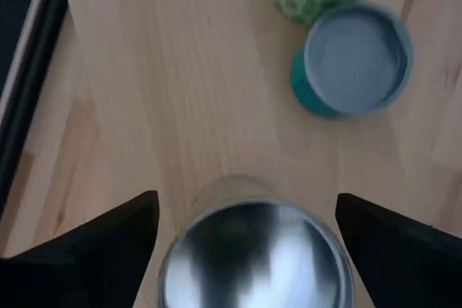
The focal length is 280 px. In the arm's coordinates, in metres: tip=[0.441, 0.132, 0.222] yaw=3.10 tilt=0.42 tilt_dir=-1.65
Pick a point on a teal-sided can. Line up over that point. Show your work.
Teal-sided can: at (353, 60)
Where the gripper would land: (254, 207)
Gap right in the image: about 0.067 m
Gap up in the image: about 0.083 m
Image right, in the arm's axes = (cos(yaw), sin(yaw)) = (cos(3.10), sin(3.10)) = (-0.999, 0.042)
Image up, in the arm's axes = (-sin(yaw), cos(yaw)) = (-0.042, -0.999)
Move = gap right * image right + gap up * image up = 0.067 * (-0.999, 0.042) + 0.083 * (-0.042, -0.999) = (-0.070, -0.080) m
New position = tip + move = (0.441, 0.132) + (-0.070, -0.080) = (0.371, 0.052) m
Length of the move = sqrt((-0.070)^2 + (-0.080)^2) = 0.106 m
Lined up already (within 0.02 m)? 0.106 >= 0.02, so no
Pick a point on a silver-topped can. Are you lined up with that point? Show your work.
Silver-topped can: at (258, 259)
Where the gripper would land: (254, 207)
Gap right in the image: about 0.000 m
Gap up in the image: about -0.014 m
Image right, in the arm's axes = (cos(yaw), sin(yaw)) = (cos(3.10), sin(3.10)) = (-0.999, 0.042)
Image up, in the arm's axes = (-sin(yaw), cos(yaw)) = (-0.042, -0.999)
Move = gap right * image right + gap up * image up = 0.000 * (-0.999, 0.042) + (-0.014) * (-0.042, -0.999) = (0.001, 0.014) m
New position = tip + move = (0.441, 0.132) + (0.001, 0.014) = (0.442, 0.146) m
Length of the move = sqrt(0.001^2 + 0.014^2) = 0.014 m
Lined up (within 0.02 m)? 0.014 < 0.02, so yes
